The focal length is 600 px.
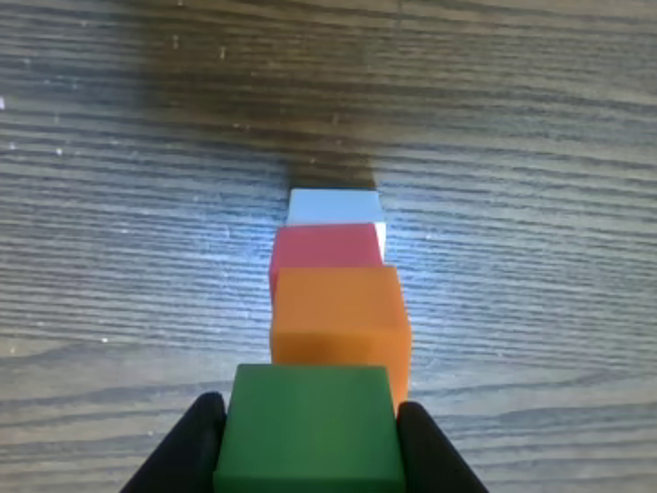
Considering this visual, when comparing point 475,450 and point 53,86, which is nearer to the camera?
point 53,86

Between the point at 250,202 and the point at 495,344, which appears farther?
the point at 495,344

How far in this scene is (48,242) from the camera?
0.599 ft

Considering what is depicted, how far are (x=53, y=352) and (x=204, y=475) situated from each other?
14.0cm

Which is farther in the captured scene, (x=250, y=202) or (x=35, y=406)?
(x=35, y=406)

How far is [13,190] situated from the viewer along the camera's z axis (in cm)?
17.6

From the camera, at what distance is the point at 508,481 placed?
224 mm

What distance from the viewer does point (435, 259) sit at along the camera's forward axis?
187 millimetres

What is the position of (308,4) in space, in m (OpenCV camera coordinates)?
(-0.005, -0.064, 0.157)

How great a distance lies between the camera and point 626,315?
7.73 inches

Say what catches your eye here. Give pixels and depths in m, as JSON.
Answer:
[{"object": "green cube", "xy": [310, 419], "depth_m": 0.091}, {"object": "pale whitish cube", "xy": [332, 206], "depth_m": 0.167}]

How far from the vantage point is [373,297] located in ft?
0.39

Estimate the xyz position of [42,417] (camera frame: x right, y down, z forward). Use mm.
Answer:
(-103, 62, 209)

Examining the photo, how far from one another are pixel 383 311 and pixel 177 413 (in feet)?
0.41

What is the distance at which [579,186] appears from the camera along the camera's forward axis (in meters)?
0.18

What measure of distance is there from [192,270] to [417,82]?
88 mm

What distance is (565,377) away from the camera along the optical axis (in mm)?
205

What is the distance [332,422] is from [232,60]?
0.11 metres
